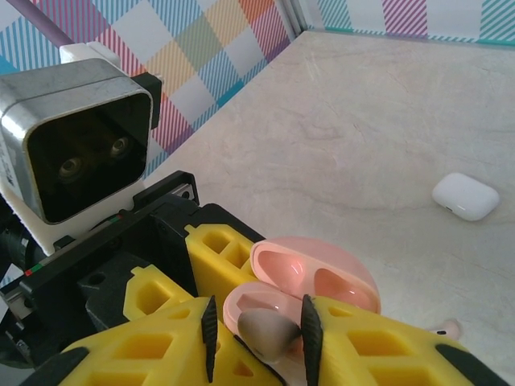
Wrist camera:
lateral correction for the earbud located at (269, 333)	Right: 0.3 cm.
forward reach from the fingertips to the white charging case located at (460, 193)	24.7 cm.
the earbud located at (269, 333) above/below tool axis (wrist cam)	Down: 0.9 cm.
the earbud located at (269, 333) depth estimate	9.7 cm.
the white charging case horizontal side vs hand	Right.
